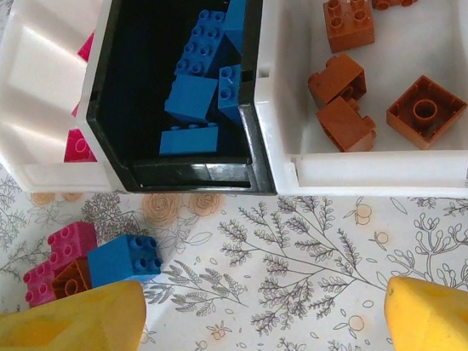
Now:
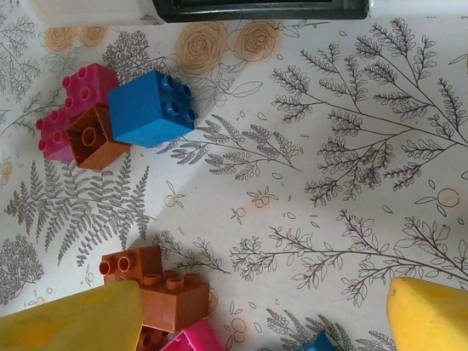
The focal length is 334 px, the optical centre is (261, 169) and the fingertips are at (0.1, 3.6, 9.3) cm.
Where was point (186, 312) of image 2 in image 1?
out of view
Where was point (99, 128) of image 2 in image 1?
[80, 280]
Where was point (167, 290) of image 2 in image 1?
out of view
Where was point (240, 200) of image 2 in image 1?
[201, 334]
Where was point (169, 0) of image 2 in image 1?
[134, 182]
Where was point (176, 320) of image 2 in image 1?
out of view
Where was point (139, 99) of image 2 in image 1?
[114, 257]
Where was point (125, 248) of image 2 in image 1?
out of view
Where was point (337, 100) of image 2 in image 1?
[268, 247]
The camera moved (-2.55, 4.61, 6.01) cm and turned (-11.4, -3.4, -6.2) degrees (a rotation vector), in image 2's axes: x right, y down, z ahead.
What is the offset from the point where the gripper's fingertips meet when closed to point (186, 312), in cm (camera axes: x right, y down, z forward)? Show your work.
Same point in image 1: out of view, so can't triangulate
Depth by eye ≈ 17.8 cm
Right of the camera = (x - centre x) * depth / focal length = (186 - 261) * 17.8 / 334 = -4.0 cm
Down from the camera = (y - centre y) * depth / focal length = (312 - 169) * 17.8 / 334 = 7.6 cm
Offset = (right, down, depth) - fingertips = (-4.0, 7.6, 17.8) - (0.1, 3.6, 9.3) = (-4.1, 4.0, 8.5) cm
Between the fingers? no
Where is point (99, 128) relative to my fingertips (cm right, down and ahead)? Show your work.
Same point in image 1: (80, 280)
Lens distortion: small
Without the rotation = (80, 280) rotated by (11.4, 3.4, 6.2) degrees = (104, 190)
Disparity in y = 190 - 128 = 62 px
Pixels from centre = 190 - 169 = 21 px
Depth = (focal length * move down - pixels from centre * move ahead) / disparity = (334 * 4.61 - 21 * 6.01) / 62 = (1539.74 - 126.21) / 62 = 1413.53 / 62 = 22.8 cm
Right of the camera = (x - centre x) * depth / focal length = (99 - 261) * 22.8 / 334 = -11.1 cm
Down from the camera = (y - centre y) * depth / focal length = (128 - 169) * 22.8 / 334 = -2.8 cm
Offset = (right, down, depth) - fingertips = (-11.1, -2.8, 22.8) - (0.1, 3.6, 9.3) = (-11.2, -6.4, 13.5) cm
Between the fingers? no
